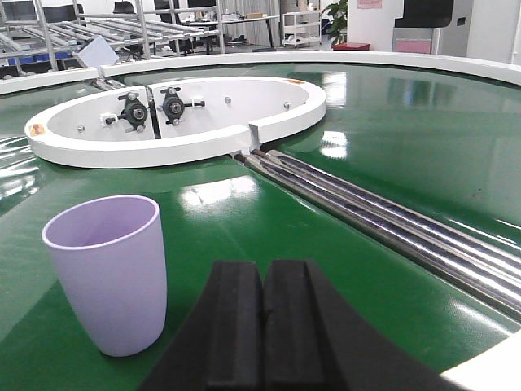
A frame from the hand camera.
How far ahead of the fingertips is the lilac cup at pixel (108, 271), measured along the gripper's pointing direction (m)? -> 0.129 metres
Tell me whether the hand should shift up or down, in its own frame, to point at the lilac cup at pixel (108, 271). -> down
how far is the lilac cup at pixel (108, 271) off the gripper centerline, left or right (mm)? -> left by 98 millimetres
